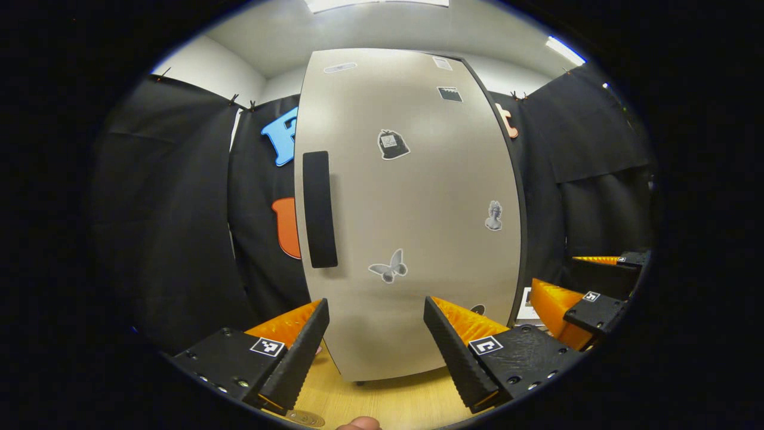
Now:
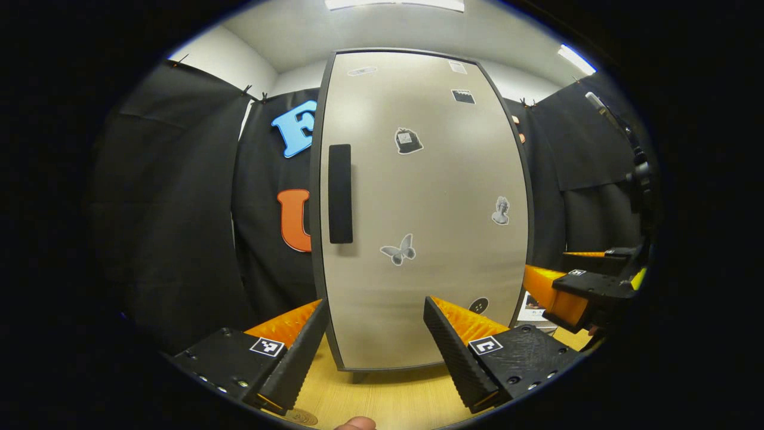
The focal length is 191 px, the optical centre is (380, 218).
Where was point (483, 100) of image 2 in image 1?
[470, 97]
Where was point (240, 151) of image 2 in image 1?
[232, 162]
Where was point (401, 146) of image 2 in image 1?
[385, 150]
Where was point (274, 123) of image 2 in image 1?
[264, 131]
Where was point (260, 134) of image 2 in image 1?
[251, 144]
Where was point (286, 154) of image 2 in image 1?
[278, 162]
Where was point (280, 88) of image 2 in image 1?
[268, 95]
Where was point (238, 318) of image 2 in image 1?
[244, 327]
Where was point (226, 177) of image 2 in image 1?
[220, 188]
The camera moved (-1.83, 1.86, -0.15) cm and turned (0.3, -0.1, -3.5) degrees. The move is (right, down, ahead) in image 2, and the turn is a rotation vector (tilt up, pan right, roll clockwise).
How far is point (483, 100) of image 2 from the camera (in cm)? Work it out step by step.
Same point in image 1: (470, 97)
Lens distortion: too large to triangulate
Depth ≈ 26.7 cm
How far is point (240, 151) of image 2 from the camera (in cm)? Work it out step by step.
Same point in image 1: (232, 162)
Lens distortion: too large to triangulate
Depth ≈ 68.3 cm
